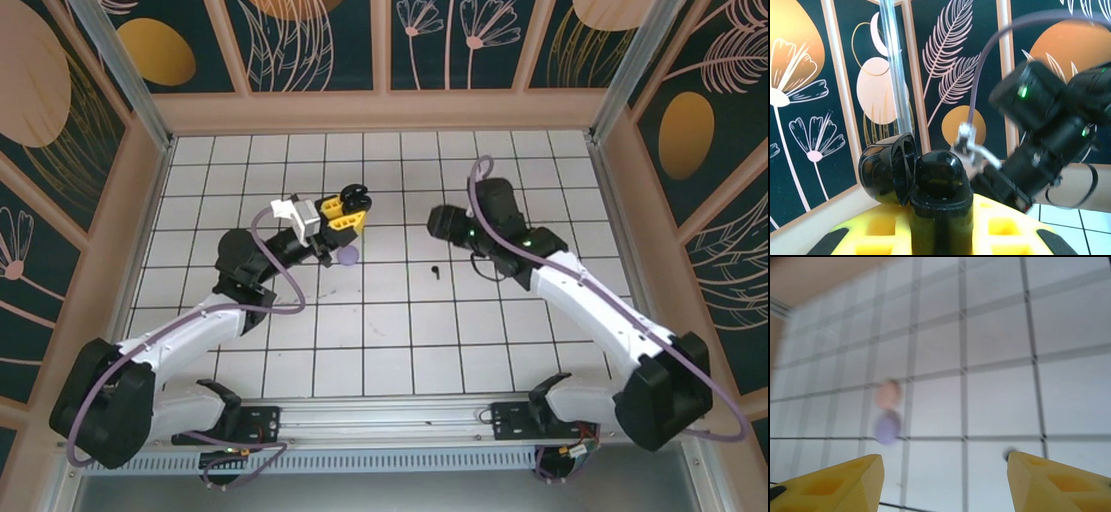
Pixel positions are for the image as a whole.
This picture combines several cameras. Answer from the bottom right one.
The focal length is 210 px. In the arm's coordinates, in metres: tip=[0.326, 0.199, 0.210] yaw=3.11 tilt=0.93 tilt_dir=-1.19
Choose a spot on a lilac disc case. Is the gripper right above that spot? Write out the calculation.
Lilac disc case: at (887, 427)
Where the gripper would land: (1021, 464)
Gap right in the picture ~ -0.194 m
Gap up in the picture ~ 0.059 m
Picture right, in the arm's axes = (cos(yaw), sin(yaw)) = (cos(3.11), sin(3.11)) = (-1.000, 0.032)
Picture up, in the arm's axes = (-sin(yaw), cos(yaw)) = (-0.032, -1.000)
Move = gap right * picture right + gap up * picture up = -0.194 * (-1.000, 0.032) + 0.059 * (-0.032, -1.000) = (0.192, -0.065) m
New position = tip + move = (0.326, 0.199) + (0.192, -0.065) = (0.518, 0.134) m
Length of the move = sqrt(0.192**2 + (-0.065)**2) = 0.203 m
Lined up (within 0.02 m)? 0.203 >= 0.02, so no
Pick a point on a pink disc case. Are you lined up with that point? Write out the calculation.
Pink disc case: at (887, 394)
Where the gripper would land: (1021, 464)
Gap right in the picture ~ -0.197 m
Gap up in the picture ~ 0.115 m
Picture right, in the arm's axes = (cos(yaw), sin(yaw)) = (cos(3.11), sin(3.11)) = (-1.000, 0.032)
Picture up, in the arm's axes = (-sin(yaw), cos(yaw)) = (-0.032, -1.000)
Move = gap right * picture right + gap up * picture up = -0.197 * (-1.000, 0.032) + 0.115 * (-0.032, -1.000) = (0.193, -0.121) m
New position = tip + move = (0.326, 0.199) + (0.193, -0.121) = (0.519, 0.078) m
Length of the move = sqrt(0.193**2 + (-0.121)**2) = 0.228 m
Lined up (within 0.02 m)? 0.228 >= 0.02, so no
